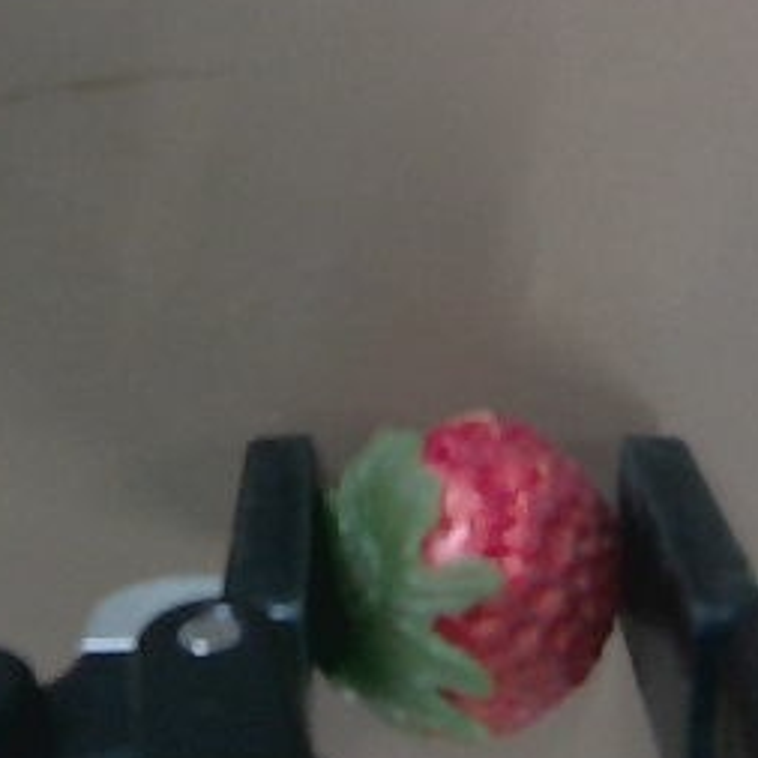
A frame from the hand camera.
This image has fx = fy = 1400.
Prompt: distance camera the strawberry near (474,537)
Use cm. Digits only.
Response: 14

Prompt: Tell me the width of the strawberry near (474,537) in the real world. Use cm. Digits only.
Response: 3

